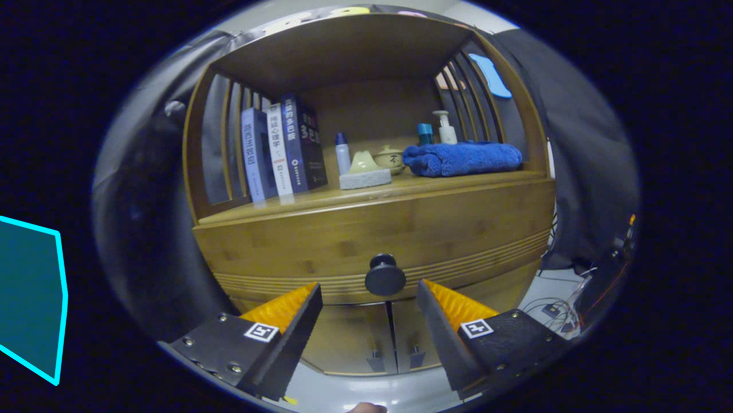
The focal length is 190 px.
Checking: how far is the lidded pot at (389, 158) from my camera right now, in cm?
40.3 centimetres
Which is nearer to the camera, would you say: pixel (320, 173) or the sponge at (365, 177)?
the sponge at (365, 177)
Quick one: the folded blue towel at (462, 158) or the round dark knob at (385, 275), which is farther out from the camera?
the folded blue towel
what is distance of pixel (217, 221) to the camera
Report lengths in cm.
18.6 centimetres
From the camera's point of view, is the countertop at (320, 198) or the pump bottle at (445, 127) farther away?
the pump bottle
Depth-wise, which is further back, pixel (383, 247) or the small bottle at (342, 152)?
the small bottle at (342, 152)
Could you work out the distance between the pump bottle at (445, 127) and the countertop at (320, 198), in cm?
41.3 centimetres
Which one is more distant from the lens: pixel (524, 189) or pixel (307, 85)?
pixel (307, 85)
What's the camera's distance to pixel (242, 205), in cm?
31.5 centimetres
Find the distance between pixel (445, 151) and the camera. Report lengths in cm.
22.9 centimetres
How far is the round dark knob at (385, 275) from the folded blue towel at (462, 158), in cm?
20.2 centimetres
